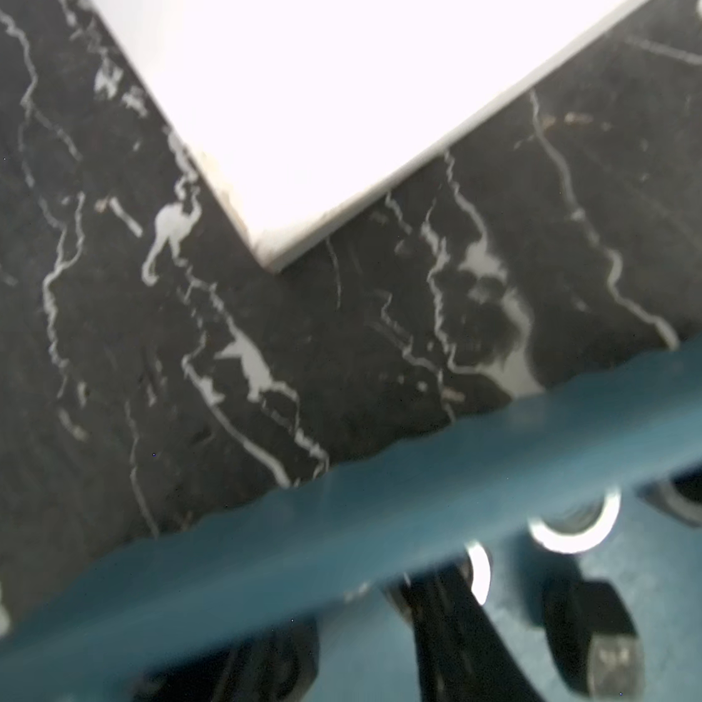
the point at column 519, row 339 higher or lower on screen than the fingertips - Higher.
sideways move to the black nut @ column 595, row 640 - Right 5 cm.
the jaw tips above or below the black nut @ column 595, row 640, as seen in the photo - Above.
